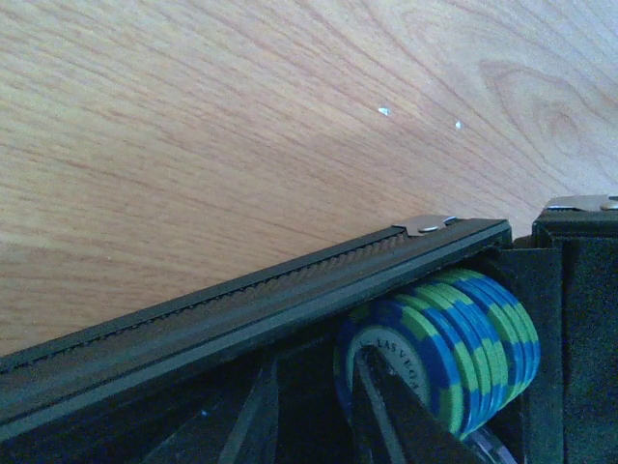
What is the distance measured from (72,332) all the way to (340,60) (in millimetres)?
97

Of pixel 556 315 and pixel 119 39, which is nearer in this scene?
pixel 119 39

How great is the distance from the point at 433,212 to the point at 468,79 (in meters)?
0.051

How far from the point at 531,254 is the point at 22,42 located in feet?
0.414

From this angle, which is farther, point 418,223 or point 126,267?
point 418,223

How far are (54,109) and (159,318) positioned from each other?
0.158 ft

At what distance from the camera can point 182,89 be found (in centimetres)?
8.8

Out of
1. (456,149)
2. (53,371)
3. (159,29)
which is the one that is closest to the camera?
(53,371)

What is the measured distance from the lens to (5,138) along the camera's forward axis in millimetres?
72

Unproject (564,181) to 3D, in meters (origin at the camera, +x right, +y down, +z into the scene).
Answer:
(0.122, -0.024, 0.180)

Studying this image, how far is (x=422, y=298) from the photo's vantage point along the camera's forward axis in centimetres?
9.3

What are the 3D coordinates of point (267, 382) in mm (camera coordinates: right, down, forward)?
(-8, 30, 76)

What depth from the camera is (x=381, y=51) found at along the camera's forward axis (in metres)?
0.116

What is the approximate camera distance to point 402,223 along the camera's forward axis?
12.3 centimetres

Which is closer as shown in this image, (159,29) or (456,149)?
(159,29)

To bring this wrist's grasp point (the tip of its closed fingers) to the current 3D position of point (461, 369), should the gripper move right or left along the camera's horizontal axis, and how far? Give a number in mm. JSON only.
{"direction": "right", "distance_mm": 32}

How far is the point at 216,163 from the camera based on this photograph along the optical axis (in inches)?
3.68

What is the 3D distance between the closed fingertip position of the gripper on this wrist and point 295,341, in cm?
0.9

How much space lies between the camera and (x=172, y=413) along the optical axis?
0.286 ft

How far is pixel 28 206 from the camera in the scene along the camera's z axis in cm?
7.5

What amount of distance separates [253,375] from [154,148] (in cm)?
5.4

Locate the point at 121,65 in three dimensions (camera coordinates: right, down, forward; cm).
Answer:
(-4.1, -3.6, 8.1)

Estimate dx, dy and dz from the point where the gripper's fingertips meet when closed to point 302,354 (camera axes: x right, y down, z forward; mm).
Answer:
(-3, 0, 8)

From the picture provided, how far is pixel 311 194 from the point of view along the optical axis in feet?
0.356

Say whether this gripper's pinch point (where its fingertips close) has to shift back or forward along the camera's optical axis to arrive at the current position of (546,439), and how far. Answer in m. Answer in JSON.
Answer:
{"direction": "forward", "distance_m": 0.019}

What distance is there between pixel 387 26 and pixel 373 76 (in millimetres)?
17

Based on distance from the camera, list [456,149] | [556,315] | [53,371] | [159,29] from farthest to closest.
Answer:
[456,149]
[556,315]
[159,29]
[53,371]
